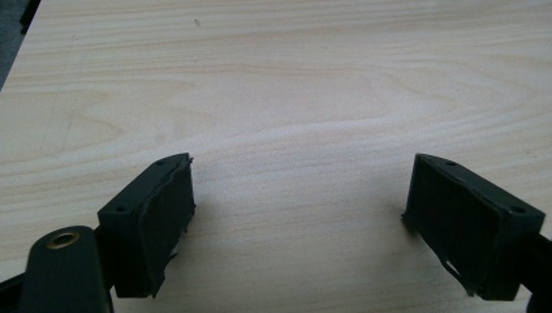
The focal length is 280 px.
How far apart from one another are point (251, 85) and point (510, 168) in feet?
0.452

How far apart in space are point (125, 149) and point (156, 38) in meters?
0.080

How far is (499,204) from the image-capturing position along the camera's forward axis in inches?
2.59

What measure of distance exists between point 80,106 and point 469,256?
17.9 cm

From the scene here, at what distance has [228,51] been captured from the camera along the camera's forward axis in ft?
0.563

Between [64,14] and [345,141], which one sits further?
[64,14]

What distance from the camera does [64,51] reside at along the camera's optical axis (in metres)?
0.166

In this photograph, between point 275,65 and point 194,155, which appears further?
point 275,65

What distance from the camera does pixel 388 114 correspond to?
0.496 feet

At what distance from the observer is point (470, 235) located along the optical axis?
72mm

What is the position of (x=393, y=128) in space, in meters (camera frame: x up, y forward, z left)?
(0.015, 0.147, -0.061)

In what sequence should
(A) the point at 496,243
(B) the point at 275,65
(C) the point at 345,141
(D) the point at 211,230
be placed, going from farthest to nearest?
(B) the point at 275,65 → (C) the point at 345,141 → (D) the point at 211,230 → (A) the point at 496,243

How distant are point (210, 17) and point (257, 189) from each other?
12.5 cm

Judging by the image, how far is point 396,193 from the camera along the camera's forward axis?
0.130m

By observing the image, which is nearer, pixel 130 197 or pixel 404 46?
pixel 130 197

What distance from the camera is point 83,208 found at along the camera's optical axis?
0.125 metres

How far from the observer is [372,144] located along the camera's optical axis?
142 mm

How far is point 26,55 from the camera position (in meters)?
0.167

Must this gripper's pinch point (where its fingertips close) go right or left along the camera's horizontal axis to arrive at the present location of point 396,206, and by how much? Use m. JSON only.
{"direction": "right", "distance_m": 0.045}

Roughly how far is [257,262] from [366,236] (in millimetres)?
47

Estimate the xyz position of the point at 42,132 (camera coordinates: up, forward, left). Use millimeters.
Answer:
(12, 142, 119)

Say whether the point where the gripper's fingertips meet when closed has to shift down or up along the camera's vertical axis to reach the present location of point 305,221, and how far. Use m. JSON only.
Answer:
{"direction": "down", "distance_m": 0.020}

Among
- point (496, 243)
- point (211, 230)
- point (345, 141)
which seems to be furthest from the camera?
point (345, 141)

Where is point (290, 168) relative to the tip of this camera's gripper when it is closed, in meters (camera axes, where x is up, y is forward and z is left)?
(0.002, 0.021, 0.003)

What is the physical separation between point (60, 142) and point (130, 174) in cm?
4.2

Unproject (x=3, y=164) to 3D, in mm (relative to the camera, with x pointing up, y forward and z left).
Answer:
(-4, 134, 131)

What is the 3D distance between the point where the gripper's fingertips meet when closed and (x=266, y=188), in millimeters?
21
